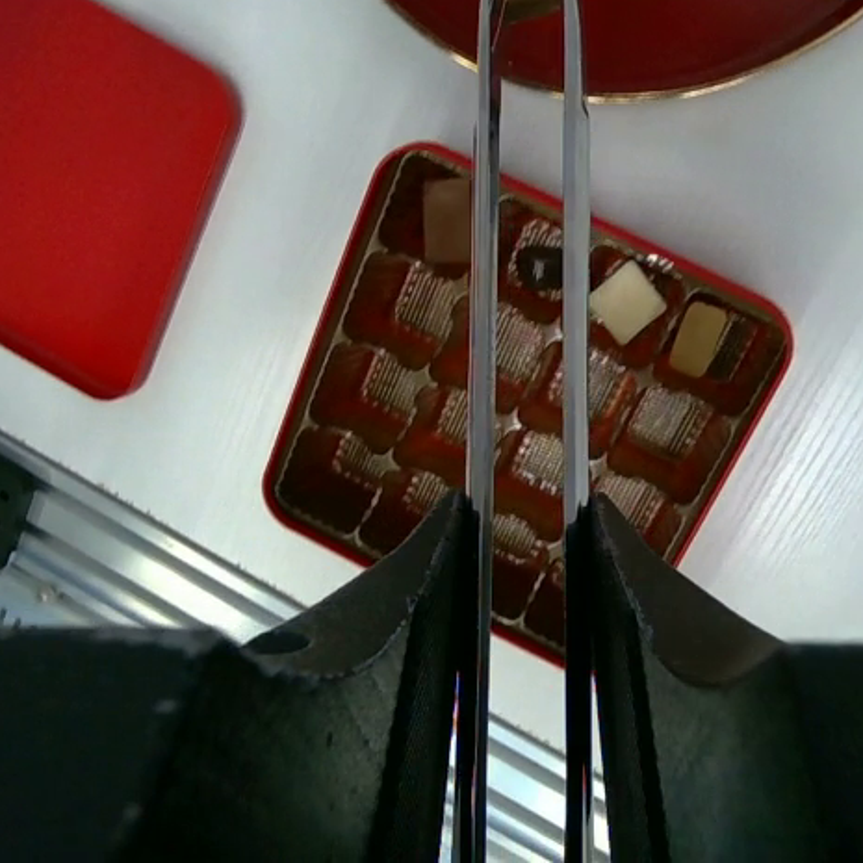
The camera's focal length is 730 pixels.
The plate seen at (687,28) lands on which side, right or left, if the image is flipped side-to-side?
left
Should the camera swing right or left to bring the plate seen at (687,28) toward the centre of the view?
right
